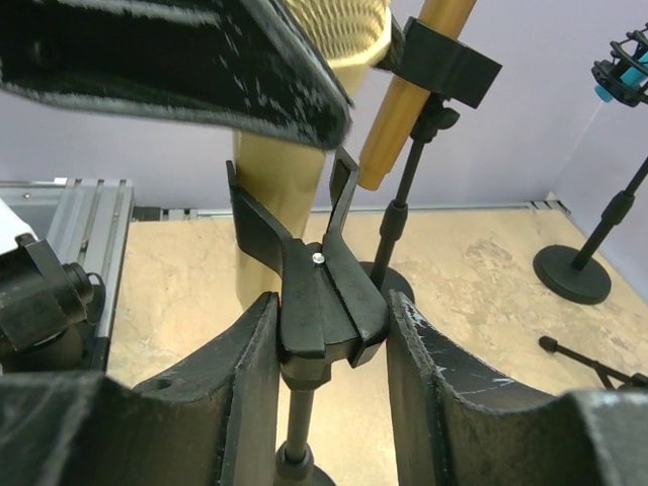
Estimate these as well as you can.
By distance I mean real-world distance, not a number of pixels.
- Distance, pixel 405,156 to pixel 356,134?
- 10 centimeters.
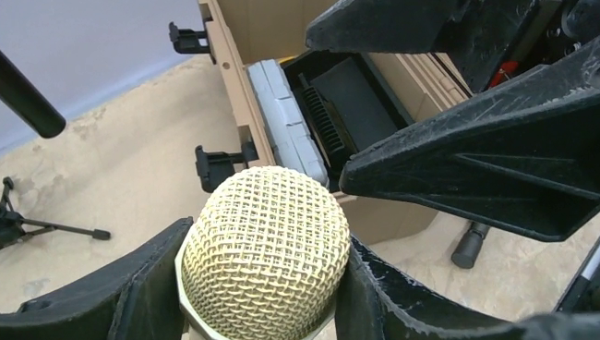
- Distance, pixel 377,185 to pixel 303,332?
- 6 centimeters.
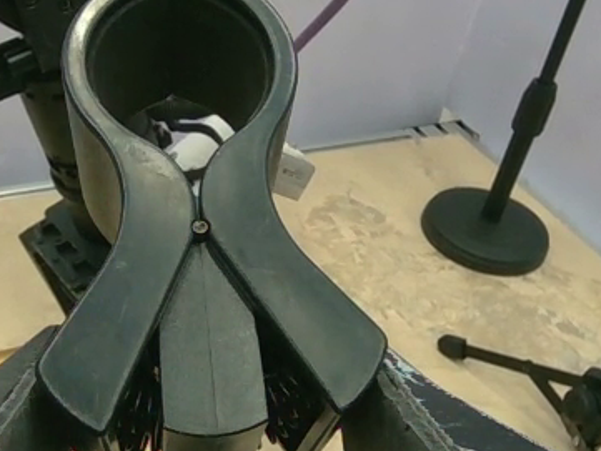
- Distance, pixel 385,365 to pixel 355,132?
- 74 centimeters.
